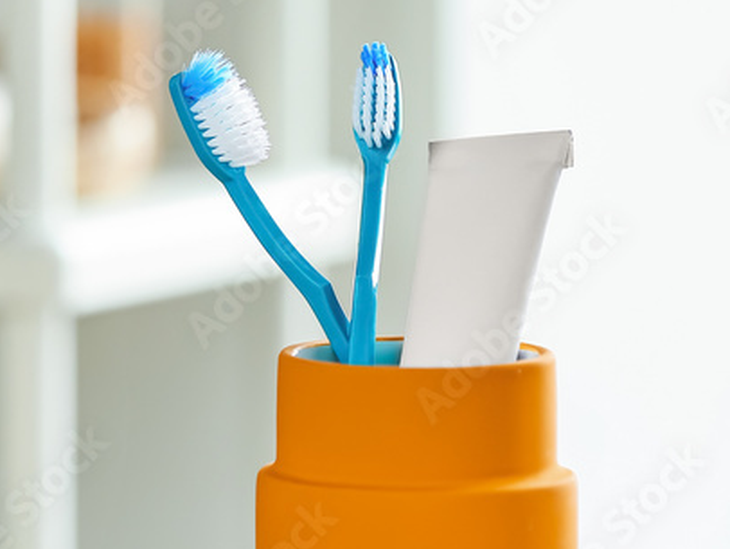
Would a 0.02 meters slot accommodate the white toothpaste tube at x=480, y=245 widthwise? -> nope
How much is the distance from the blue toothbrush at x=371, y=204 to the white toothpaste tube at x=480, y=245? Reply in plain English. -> Around 0.03 meters.
